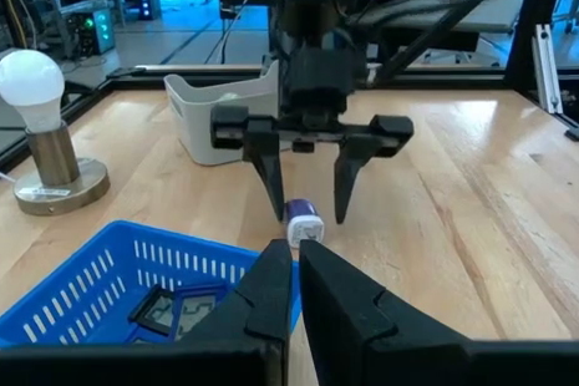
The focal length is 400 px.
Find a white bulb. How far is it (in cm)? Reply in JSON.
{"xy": [30, 79], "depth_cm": 39.9}
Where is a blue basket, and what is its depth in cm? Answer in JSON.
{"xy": [74, 309], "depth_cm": 27.8}
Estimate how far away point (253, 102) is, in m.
0.48
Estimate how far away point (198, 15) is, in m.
4.45
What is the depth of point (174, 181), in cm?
50.3
